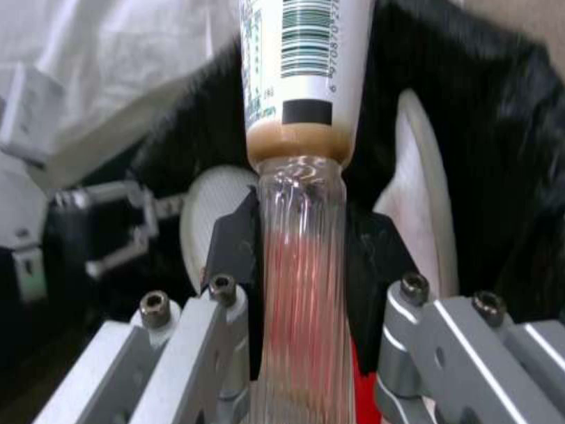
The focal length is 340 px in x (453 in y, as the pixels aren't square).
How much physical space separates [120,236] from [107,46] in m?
0.238

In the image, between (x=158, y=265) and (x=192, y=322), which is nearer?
(x=192, y=322)

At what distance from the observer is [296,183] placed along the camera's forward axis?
11.2 centimetres

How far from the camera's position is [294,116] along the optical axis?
10.9cm

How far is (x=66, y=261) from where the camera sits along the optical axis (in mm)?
189

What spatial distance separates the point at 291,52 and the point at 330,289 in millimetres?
58

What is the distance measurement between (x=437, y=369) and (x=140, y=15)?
393 millimetres

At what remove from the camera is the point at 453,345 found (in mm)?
68

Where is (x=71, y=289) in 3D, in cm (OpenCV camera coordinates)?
(-12.6, 3.4, 19.5)

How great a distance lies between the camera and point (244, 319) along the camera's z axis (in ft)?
0.267

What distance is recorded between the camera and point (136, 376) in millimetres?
70

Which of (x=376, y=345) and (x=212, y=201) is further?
(x=212, y=201)

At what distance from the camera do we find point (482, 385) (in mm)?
61

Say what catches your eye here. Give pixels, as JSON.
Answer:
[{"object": "crinkly black bag", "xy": [490, 125]}]

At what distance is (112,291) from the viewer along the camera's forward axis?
7.93 inches

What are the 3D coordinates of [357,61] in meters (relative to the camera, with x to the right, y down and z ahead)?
(0.025, -0.038, 0.114)

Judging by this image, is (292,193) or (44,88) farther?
(44,88)

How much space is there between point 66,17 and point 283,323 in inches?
14.66
